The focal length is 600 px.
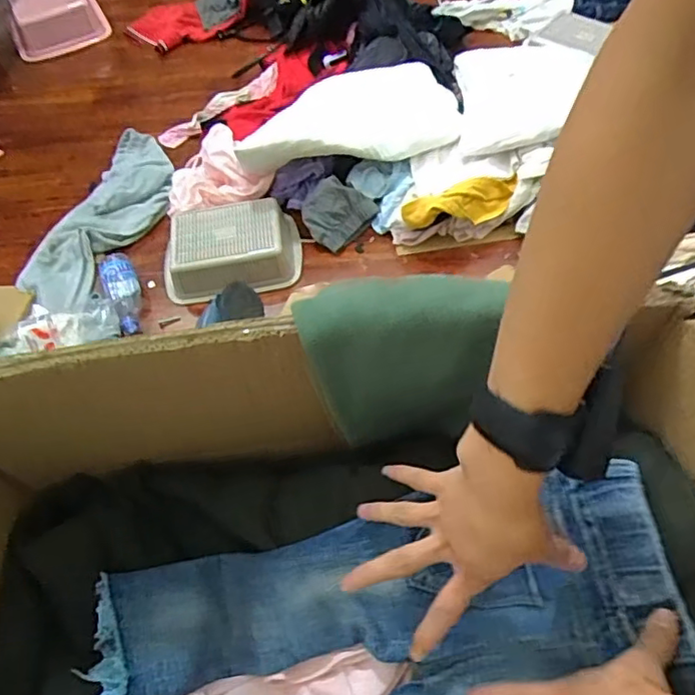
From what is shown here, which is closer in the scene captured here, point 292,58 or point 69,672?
point 69,672

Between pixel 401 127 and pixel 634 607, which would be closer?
pixel 634 607

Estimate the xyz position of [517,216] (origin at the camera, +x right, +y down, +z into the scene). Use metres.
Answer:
(0.325, -0.251, 1.142)

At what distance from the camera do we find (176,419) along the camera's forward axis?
531mm

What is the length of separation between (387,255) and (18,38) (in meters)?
1.474

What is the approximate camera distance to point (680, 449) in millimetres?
459

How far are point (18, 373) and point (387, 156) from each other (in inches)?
36.04

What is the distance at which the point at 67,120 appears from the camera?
5.187 feet

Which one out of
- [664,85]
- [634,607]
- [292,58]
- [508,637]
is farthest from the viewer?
[292,58]

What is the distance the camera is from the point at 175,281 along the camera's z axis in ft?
3.664

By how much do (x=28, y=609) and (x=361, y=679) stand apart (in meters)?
0.303

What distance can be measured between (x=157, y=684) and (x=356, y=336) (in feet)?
1.222

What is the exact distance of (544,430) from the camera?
12.16 inches

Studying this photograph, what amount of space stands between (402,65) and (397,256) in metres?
0.446

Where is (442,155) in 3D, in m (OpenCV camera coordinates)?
(0.193, -0.390, 1.212)

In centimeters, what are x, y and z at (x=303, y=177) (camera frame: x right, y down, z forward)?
(-8.9, -34.8, 122.2)

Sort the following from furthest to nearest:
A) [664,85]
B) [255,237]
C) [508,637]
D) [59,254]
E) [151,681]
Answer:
[59,254]
[255,237]
[151,681]
[508,637]
[664,85]

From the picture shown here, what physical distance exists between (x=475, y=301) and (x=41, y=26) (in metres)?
1.980

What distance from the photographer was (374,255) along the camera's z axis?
1.178m

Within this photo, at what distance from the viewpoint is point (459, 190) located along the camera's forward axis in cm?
111.0

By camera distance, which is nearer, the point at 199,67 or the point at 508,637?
the point at 508,637

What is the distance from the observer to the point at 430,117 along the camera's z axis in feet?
3.941

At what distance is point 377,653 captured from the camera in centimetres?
51.6
